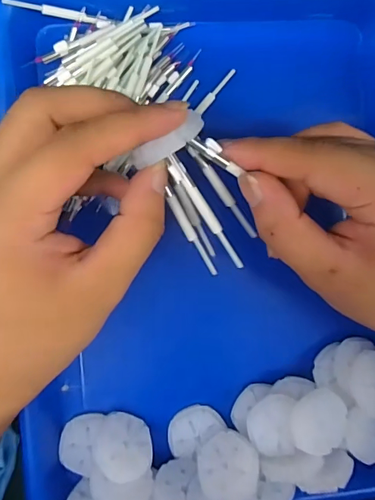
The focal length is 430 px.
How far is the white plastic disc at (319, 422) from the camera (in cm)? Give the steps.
Opposite edges: (319, 388), (319, 456)
Physical size ≈ 4.2 cm
Apparent size = 456 − 388 = 68 px
Distance from the camera = focal length × physical size / apparent size = 430 × 4.2 / 68 = 26.6 cm
